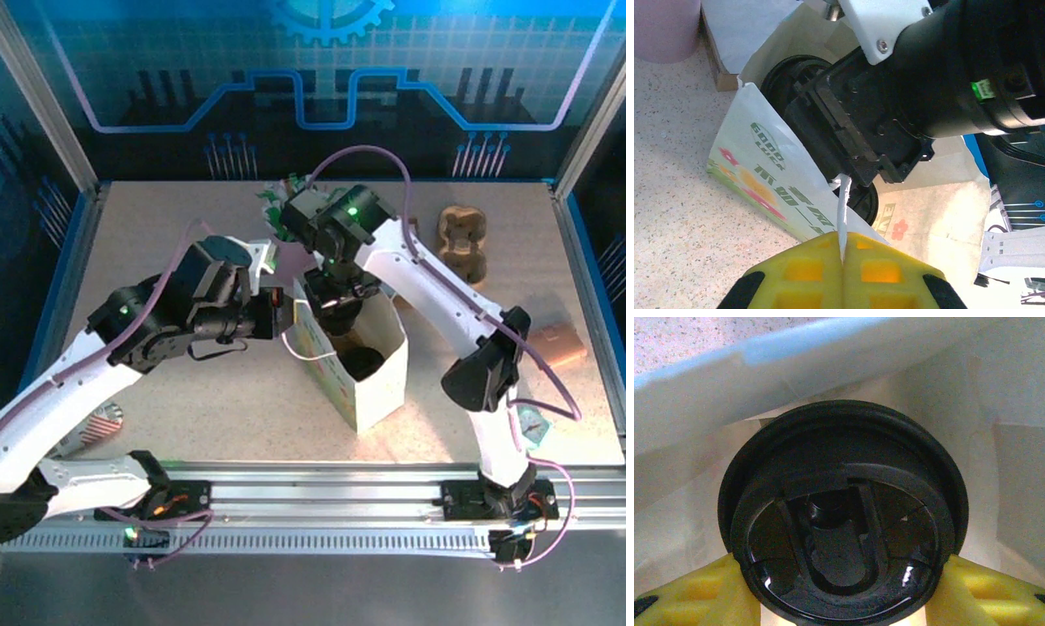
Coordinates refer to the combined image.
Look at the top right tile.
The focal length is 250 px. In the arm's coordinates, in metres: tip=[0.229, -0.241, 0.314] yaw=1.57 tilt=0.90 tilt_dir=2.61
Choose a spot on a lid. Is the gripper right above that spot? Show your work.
Lid: pixel (783, 75)
Going straight down, the gripper lands at: (726, 228)
Error right in the image: about -0.001 m
Error up in the image: about 0.116 m
Image right, in the arm's axes = (cos(yaw), sin(yaw)) = (cos(1.57), sin(1.57)) = (0.001, 1.000)
Image up, in the arm's axes = (-sin(yaw), cos(yaw)) = (-1.000, 0.001)
Move = error right * image right + error up * image up = -0.001 * (0.001, 1.000) + 0.116 * (-1.000, 0.001) = (-0.116, -0.001) m
New position = tip + move = (0.229, -0.241) + (-0.116, -0.001) = (0.113, -0.242) m
Length of the move = sqrt((-0.116)^2 + (-0.001)^2) = 0.116 m
Lined up (within 0.02 m)? 0.116 >= 0.02, so no
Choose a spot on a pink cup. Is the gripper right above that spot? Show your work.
Pink cup: pixel (665, 29)
Going straight down, the gripper lands at: (726, 228)
Error right in the image: about -0.101 m
Error up in the image: about 0.224 m
Image right, in the arm's axes = (cos(yaw), sin(yaw)) = (cos(1.57), sin(1.57)) = (0.001, 1.000)
Image up, in the arm's axes = (-sin(yaw), cos(yaw)) = (-1.000, 0.001)
Move = error right * image right + error up * image up = -0.101 * (0.001, 1.000) + 0.224 * (-1.000, 0.001) = (-0.224, -0.101) m
New position = tip + move = (0.229, -0.241) + (-0.224, -0.101) = (0.005, -0.342) m
Length of the move = sqrt((-0.224)^2 + (-0.101)^2) = 0.246 m
Lined up (within 0.02 m)? 0.246 >= 0.02, so no
